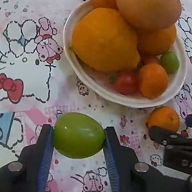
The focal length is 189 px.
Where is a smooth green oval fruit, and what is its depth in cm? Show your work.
Location: (79, 136)
Endpoints: (53, 135), (105, 135)
Size in the image = 105 − 53 = 52 px
True size ≈ 3.1 cm
Distance = focal length × true size / size in the image = 189 × 3.1 / 52 = 11.3 cm
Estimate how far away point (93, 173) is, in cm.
20.6
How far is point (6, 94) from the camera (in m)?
0.223
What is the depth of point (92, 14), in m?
0.218
